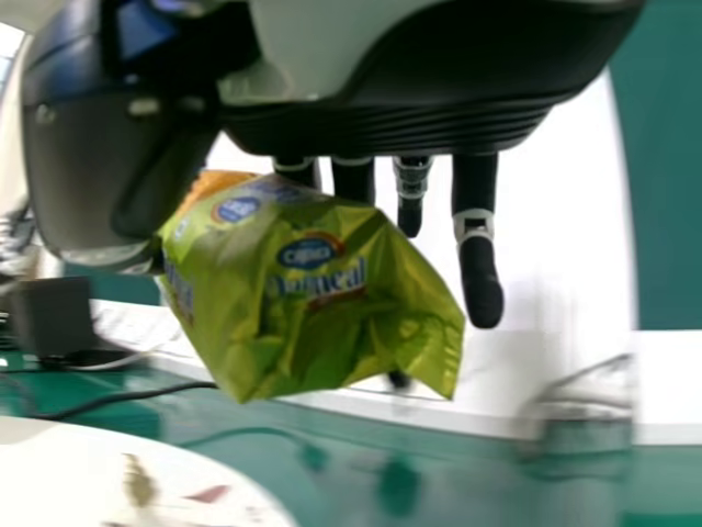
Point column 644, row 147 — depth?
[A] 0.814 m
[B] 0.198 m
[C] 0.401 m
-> [C]
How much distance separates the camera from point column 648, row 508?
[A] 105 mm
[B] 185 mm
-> [B]
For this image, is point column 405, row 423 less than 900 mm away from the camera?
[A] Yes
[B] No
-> [A]
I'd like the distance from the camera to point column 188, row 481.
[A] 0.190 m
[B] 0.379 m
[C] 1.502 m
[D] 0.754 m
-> [A]
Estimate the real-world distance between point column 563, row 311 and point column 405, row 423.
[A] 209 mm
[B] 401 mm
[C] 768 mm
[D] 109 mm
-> [A]
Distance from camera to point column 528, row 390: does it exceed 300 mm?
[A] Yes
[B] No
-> [A]
